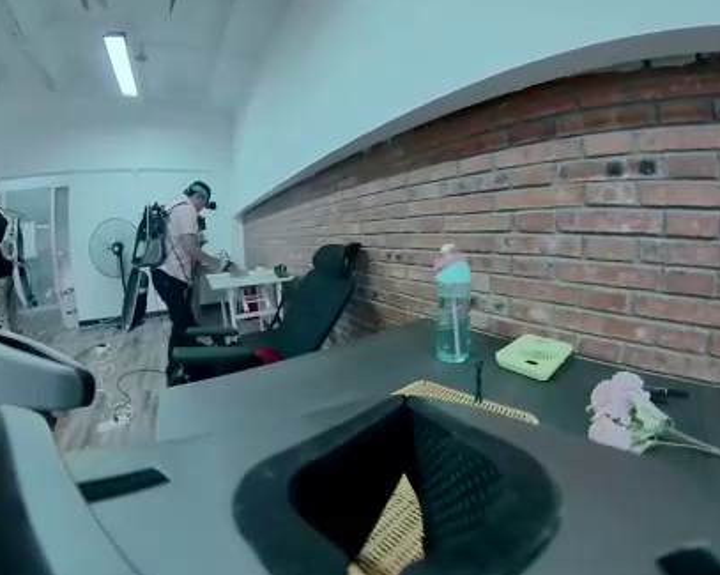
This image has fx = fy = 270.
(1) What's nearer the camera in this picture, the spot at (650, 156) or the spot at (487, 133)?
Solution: the spot at (650, 156)
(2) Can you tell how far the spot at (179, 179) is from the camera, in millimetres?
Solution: 3626 mm
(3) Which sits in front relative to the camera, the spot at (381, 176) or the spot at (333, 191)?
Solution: the spot at (381, 176)
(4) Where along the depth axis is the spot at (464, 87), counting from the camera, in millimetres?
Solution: 532 mm
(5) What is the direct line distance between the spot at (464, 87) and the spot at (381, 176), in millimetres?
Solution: 563 mm
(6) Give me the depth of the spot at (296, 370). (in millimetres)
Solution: 625 mm
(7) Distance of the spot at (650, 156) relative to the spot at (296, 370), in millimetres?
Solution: 914 mm
